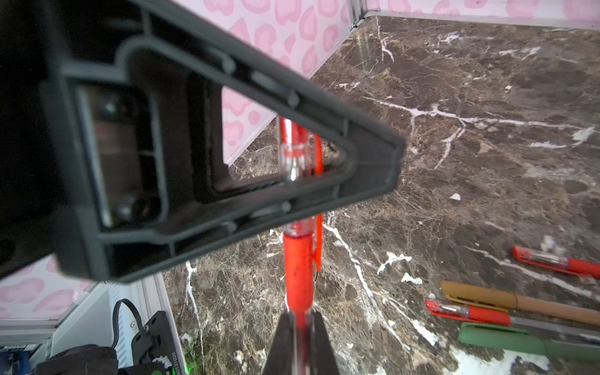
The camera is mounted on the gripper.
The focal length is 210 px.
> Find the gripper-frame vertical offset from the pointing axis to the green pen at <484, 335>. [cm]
down 11.3
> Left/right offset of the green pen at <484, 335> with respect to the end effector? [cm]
right 17.3
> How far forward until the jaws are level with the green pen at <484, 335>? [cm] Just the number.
5.2
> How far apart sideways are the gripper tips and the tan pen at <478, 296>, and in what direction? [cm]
right 17.9
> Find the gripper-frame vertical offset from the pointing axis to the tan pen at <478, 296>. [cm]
down 9.5
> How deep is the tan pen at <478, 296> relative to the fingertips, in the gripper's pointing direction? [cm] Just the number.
7.6
